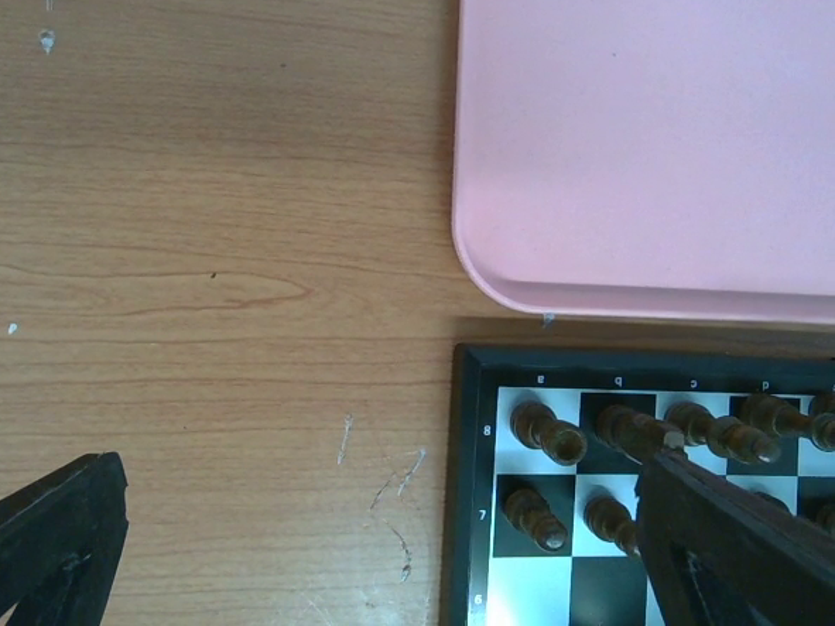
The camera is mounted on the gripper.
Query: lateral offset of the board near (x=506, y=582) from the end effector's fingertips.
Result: Right by 4.7 centimeters
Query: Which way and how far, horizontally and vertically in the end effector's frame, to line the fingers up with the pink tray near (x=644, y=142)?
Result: Right by 11.0 centimeters, up by 3.1 centimeters
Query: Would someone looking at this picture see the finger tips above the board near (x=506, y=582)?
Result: Yes
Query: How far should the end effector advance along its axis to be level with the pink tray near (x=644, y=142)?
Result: 16.2 centimeters
